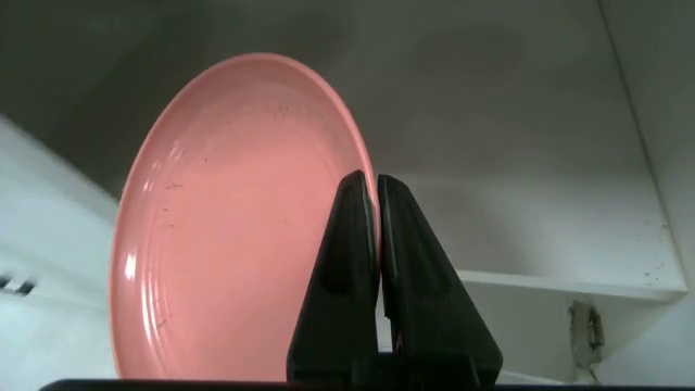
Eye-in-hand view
1. Given 3 cm, is the spot at pixel column 332, row 331 nearer the camera than that? Answer yes or no.
No
2. How much further away from here is the spot at pixel column 665, row 156 than the spot at pixel column 269, row 276? I need it in cm. No need to be exact.
7
3. Is the spot at pixel column 685, row 191 further away from the camera than the spot at pixel column 273, row 152? Answer yes or no.
Yes
4. how far the spot at pixel column 273, row 152 from the spot at pixel column 665, row 156
I need it in cm. No need to be exact.
24
5. Along the viewing direction, how far away is the spot at pixel column 570, row 197? I need it in cm. No need to be exact.
25
6. camera to the spot at pixel column 186, row 218 distance pls
I need it in cm. No need to be exact.
19
7. Measure the spot at pixel column 332, row 331 to the spot at pixel column 269, row 276, straight line. I need it in cm. No need to be exact.
9
